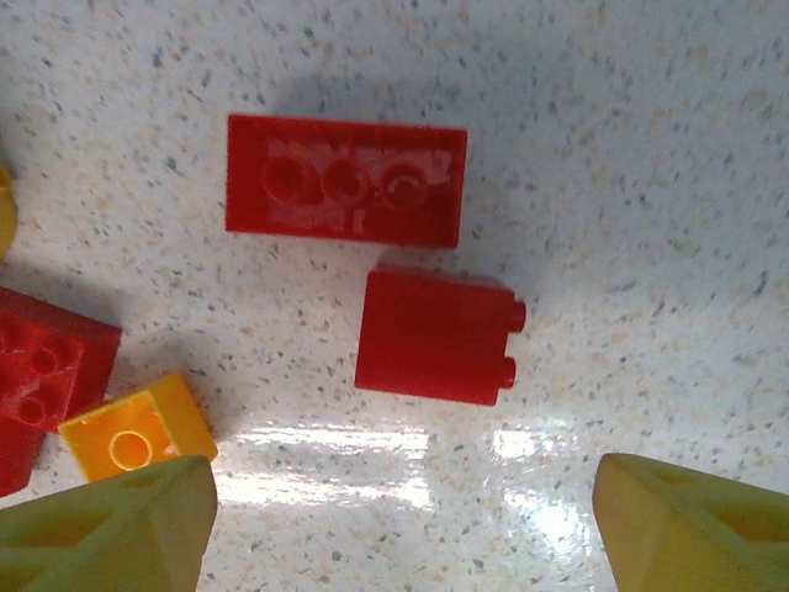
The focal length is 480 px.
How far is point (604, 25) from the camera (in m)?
0.14
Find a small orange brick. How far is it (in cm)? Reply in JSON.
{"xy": [137, 432], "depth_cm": 14.3}
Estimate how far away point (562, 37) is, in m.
0.14
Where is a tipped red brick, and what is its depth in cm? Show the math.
Position in the image: (432, 334)
Opposite edges: (361, 324), (505, 344)
Size in the image = √((505 − 361)² + (344 − 324)²) = 145 px
Physical size ≈ 3.9 cm
Distance = focal length × physical size ÷ size in the image = 480 × 3.9 ÷ 145 = 12.9 cm
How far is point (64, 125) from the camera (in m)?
0.15
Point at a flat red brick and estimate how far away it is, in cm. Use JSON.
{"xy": [345, 180], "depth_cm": 13.0}
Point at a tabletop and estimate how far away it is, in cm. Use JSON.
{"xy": [641, 148], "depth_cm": 14.7}
